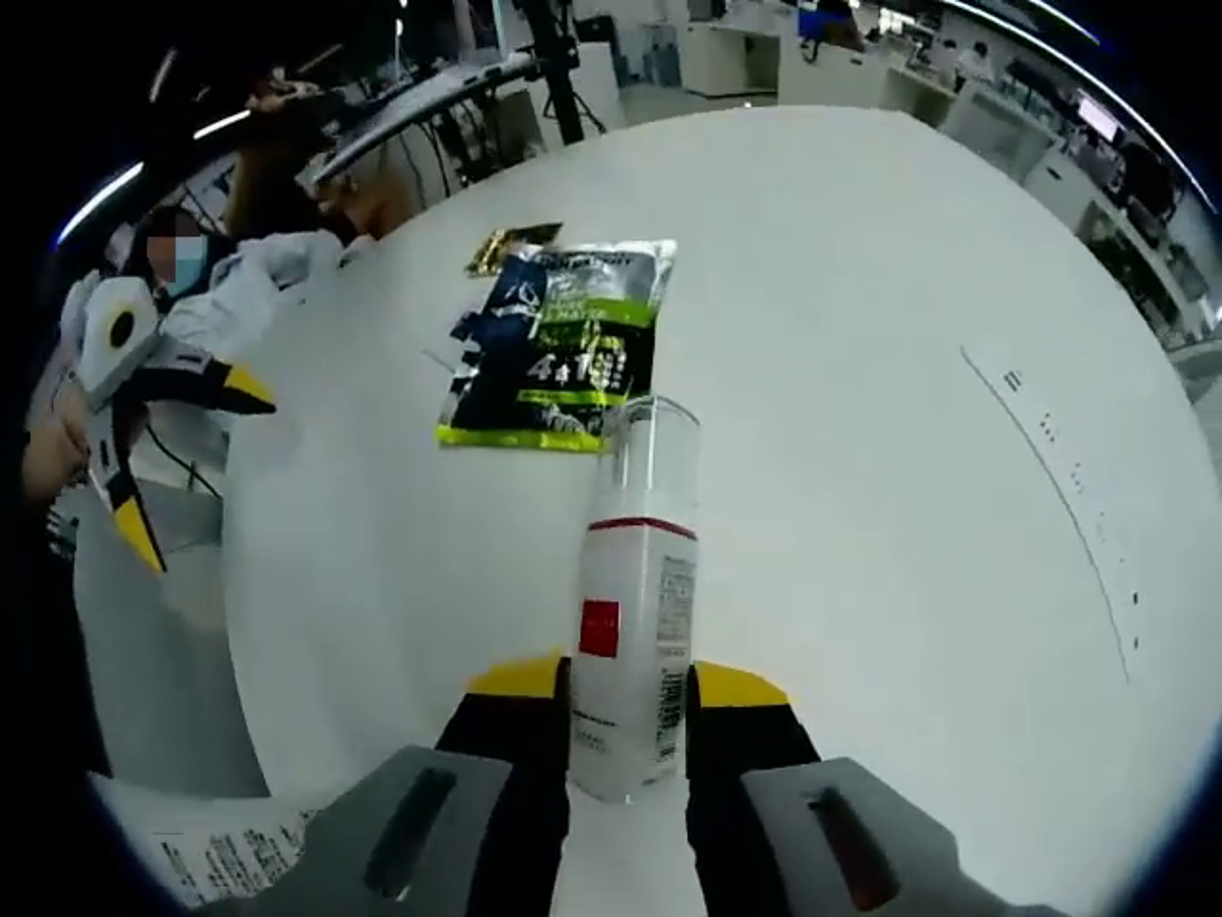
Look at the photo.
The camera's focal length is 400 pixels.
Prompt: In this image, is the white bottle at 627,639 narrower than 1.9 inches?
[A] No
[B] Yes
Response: [B] Yes

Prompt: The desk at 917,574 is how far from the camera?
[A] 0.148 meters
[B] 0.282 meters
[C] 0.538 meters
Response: [A] 0.148 meters

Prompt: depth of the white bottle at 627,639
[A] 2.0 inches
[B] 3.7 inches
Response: [B] 3.7 inches

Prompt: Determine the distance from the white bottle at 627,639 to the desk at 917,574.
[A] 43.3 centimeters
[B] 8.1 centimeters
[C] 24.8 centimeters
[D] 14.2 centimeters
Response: [D] 14.2 centimeters

